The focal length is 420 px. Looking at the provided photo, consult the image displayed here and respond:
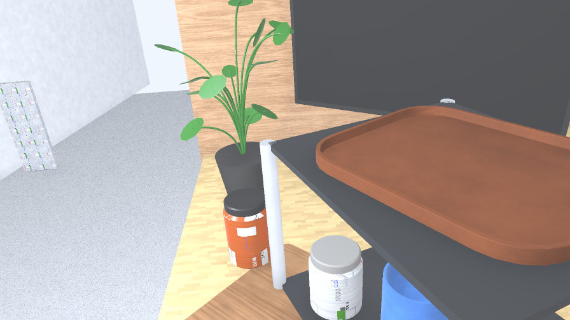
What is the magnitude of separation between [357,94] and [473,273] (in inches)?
27.14

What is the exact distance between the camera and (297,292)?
63.1cm

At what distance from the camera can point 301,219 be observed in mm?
823

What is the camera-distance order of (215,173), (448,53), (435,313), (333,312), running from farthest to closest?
(215,173), (448,53), (333,312), (435,313)

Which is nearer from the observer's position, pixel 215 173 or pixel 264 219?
pixel 264 219

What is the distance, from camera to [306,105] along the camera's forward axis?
104.4 cm

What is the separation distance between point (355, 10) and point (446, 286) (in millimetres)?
709

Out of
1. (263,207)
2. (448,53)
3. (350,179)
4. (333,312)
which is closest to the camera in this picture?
(350,179)

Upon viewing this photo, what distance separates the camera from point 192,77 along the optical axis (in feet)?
3.400

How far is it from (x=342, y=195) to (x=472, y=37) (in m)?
0.537

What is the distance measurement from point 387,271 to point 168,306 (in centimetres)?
33.5

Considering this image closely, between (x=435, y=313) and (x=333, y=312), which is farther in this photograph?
(x=333, y=312)

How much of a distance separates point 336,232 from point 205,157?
47.6 cm

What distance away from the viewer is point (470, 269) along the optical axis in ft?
1.027

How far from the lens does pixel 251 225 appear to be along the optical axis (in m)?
0.655

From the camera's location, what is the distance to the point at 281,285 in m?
0.648

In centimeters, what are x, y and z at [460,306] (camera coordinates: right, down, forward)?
(11.9, 9.9, 28.2)

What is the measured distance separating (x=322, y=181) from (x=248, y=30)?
652mm

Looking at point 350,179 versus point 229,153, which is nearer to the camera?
point 350,179

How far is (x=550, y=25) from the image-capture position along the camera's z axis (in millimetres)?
710

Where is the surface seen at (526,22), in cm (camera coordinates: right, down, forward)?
(42.1, -24.0, 72.6)

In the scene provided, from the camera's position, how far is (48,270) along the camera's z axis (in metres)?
2.076

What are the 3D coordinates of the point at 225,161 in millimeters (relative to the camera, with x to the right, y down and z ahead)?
(-119, 3, 830)
